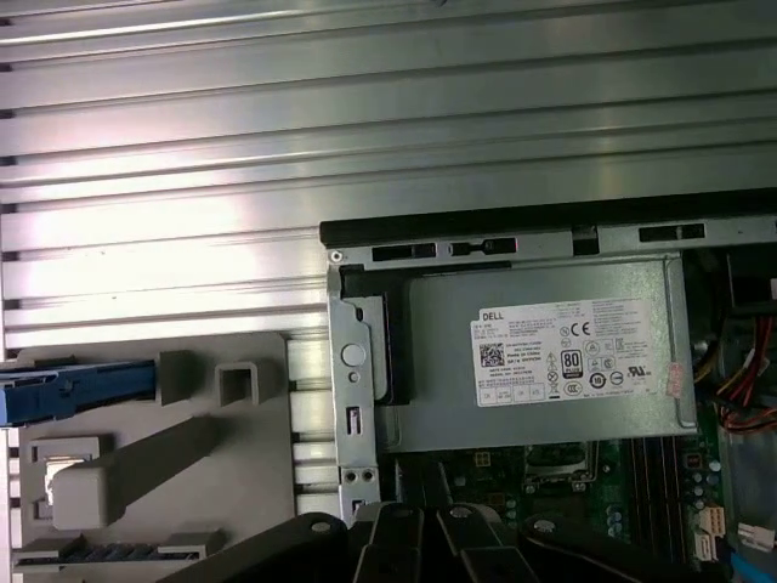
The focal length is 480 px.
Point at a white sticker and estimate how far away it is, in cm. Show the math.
Pixel: (565, 351)
Edge pixels: (473, 359), (651, 344)
Apparent size = sqrt((651 - 473)^2 + (359 - 344)^2) = 179 px
Real size ≈ 7.7 cm
Distance from the camera = focal length * real size / apparent size = 480 * 7.7 / 179 = 20.6 cm
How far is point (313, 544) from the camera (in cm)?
9.9
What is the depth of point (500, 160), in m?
0.373
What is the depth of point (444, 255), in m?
0.203
